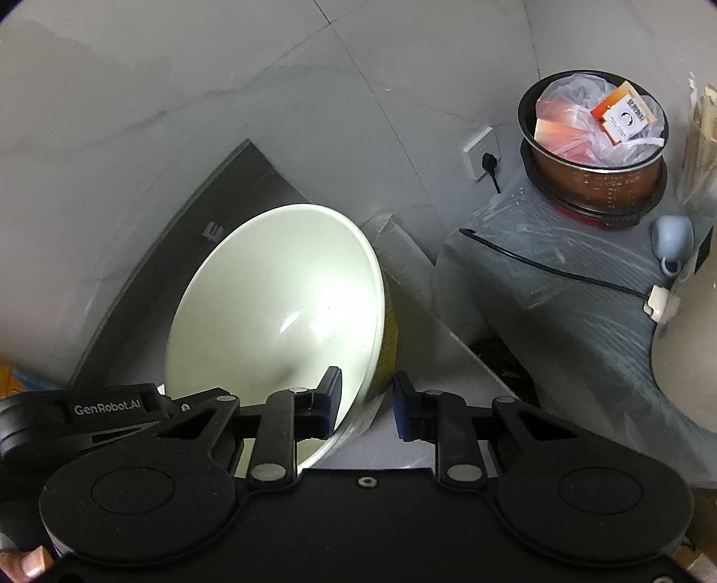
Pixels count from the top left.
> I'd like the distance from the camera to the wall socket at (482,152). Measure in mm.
The wall socket at (482,152) sits about 549 millimeters away.
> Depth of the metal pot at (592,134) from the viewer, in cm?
Around 31.5 centimeters.
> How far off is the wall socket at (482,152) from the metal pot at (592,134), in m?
0.252 meters or so.
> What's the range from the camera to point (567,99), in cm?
Approximately 34.4 centimeters.
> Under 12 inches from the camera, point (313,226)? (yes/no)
Yes
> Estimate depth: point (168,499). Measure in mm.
About 41 millimeters from the camera.
